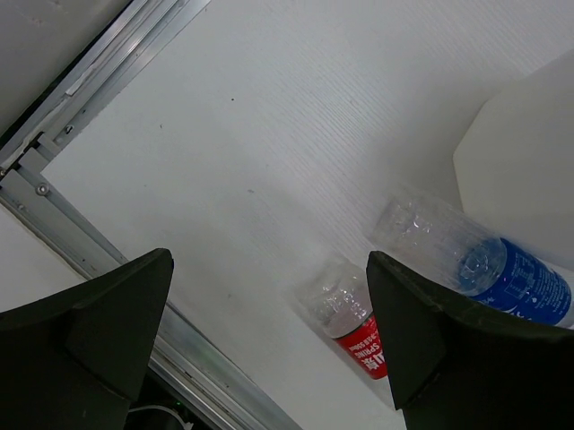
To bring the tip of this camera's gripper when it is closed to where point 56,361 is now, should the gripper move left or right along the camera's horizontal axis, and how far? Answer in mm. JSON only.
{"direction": "left", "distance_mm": 43}

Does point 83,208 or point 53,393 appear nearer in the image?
point 53,393

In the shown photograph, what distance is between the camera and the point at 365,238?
13.77 inches

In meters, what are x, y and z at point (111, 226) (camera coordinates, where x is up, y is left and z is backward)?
(-0.008, 0.164, -0.341)

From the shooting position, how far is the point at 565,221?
0.21 m

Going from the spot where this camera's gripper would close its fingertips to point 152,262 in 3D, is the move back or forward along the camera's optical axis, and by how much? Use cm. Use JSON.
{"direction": "back", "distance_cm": 2.1}

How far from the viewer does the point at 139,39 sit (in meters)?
0.35

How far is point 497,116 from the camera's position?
0.951 ft

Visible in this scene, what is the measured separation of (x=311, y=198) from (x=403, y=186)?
0.300 ft

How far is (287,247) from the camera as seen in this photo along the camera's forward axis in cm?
34.9

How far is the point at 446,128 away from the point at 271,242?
0.20 metres

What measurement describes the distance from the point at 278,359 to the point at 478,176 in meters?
0.25

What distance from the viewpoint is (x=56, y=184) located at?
13.33 inches

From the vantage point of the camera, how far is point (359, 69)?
0.34 meters

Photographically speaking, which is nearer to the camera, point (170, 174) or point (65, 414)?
point (65, 414)

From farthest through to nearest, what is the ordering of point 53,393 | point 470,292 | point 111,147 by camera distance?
point 111,147
point 470,292
point 53,393

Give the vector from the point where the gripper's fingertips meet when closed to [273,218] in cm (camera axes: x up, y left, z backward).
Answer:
(1.7, 0.1, -19.7)

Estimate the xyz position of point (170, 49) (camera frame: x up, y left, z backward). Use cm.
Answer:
(16.1, 10.4, -33.2)

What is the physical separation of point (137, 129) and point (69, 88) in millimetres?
100

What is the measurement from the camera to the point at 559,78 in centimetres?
21.7

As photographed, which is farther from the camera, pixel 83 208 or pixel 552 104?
pixel 83 208

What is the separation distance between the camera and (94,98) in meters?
0.35

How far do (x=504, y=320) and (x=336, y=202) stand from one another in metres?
0.28

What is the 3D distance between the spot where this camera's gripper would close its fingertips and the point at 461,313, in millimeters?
84

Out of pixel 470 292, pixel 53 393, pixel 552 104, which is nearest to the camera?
pixel 53 393

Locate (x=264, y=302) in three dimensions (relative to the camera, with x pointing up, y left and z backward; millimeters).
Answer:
(-84, 16, -352)

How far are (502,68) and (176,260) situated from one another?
37.2 centimetres
